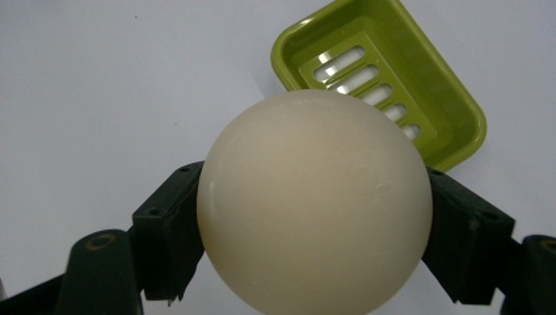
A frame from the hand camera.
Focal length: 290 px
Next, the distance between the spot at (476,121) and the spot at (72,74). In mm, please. 291 mm
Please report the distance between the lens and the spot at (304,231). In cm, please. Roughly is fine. 7 cm
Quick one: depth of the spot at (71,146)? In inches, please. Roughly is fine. 9 in
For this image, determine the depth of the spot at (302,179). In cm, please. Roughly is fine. 7 cm
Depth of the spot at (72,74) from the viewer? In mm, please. 225 mm
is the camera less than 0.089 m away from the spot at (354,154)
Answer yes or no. yes
